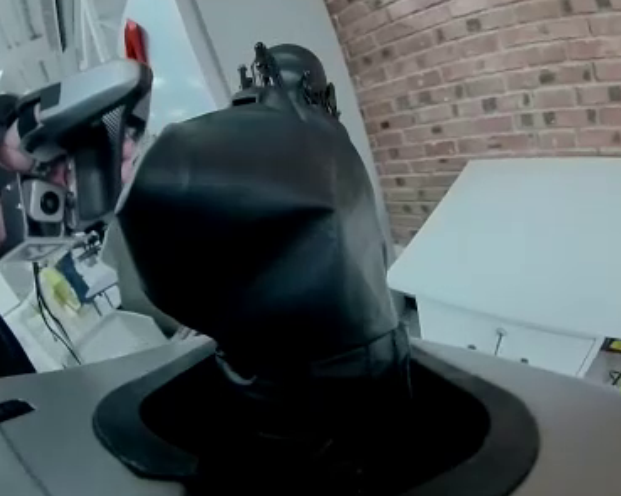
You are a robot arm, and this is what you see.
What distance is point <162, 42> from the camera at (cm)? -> 37.6
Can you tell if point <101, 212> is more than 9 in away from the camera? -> No
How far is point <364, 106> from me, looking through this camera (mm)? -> 757
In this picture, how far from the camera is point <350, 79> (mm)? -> 723
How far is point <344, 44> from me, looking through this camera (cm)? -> 65.7
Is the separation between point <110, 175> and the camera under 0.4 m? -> Yes
